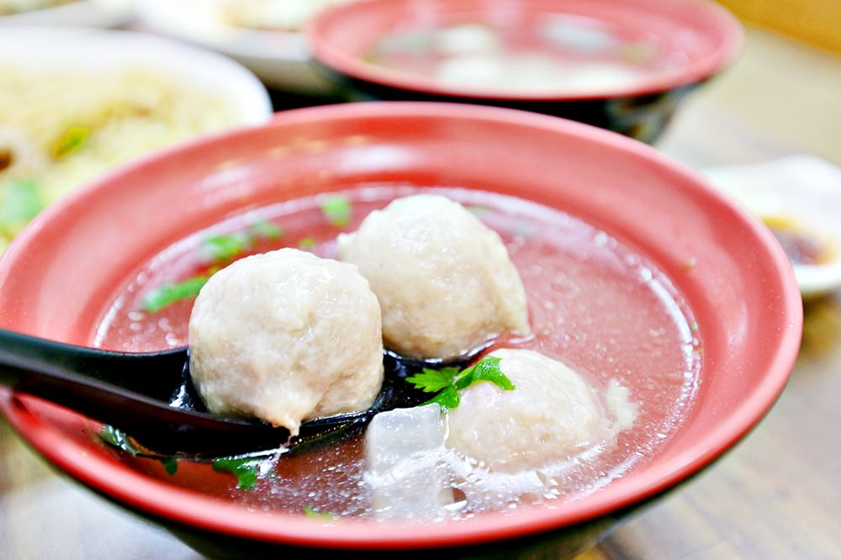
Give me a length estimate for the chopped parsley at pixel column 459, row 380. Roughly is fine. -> 20 mm
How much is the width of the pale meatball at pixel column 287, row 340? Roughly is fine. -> 39 mm
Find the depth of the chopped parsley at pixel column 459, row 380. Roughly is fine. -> 232 mm
